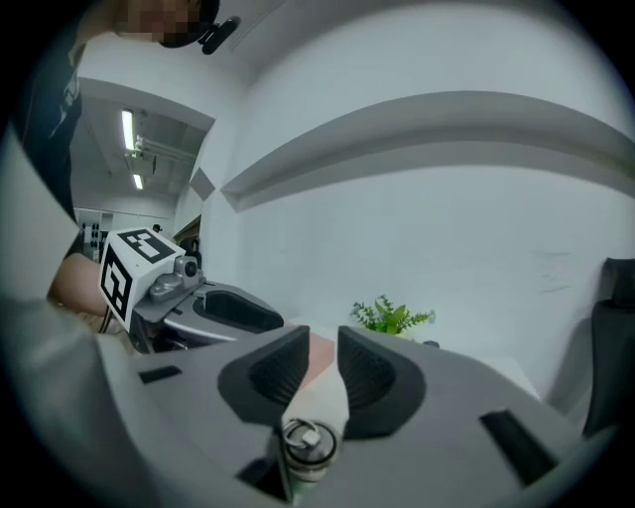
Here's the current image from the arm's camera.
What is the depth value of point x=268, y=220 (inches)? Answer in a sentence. It's 31.7 in away.
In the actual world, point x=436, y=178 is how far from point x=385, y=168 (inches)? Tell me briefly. roughly 6.8 in
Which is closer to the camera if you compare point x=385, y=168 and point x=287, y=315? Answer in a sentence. Point x=385, y=168 is closest.
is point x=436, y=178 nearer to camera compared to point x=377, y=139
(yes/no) Yes.
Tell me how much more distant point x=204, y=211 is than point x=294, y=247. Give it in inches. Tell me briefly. Around 14.3 in, I think.
